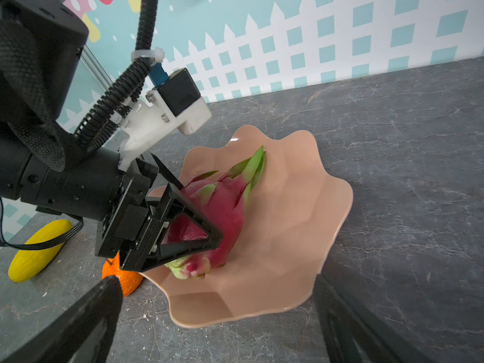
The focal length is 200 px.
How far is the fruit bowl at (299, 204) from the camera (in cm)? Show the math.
Actual size ≈ 22.1 cm
Edge pixels: (216, 323), (284, 138)
Size in pixels = √((284 - 216)² + (323 - 138)²) = 197 px
Depth = focal length × actual size / size in pixels = 200 × 22.1 / 197 = 22.4 cm
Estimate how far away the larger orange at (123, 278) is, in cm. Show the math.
Actual size ≈ 5.3 cm
Edge pixels: (106, 261), (134, 289)
Size in pixels = √((134 - 106)² + (289 - 261)²) = 40 px
Depth = focal length × actual size / size in pixels = 200 × 5.3 / 40 = 26.5 cm
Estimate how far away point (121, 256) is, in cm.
15.9
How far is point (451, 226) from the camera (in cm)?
19.3
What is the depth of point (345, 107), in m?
0.36
